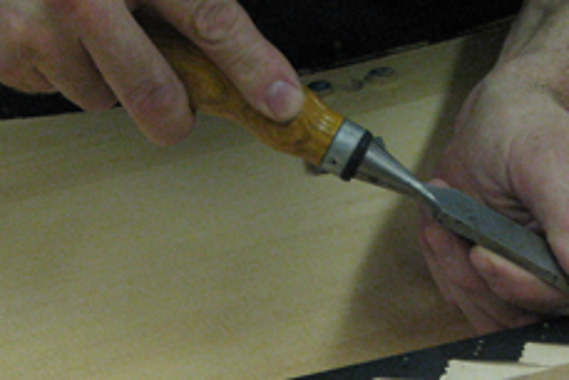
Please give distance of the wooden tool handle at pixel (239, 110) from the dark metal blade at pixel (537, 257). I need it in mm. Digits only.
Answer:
135
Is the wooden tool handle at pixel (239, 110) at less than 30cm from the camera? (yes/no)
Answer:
no
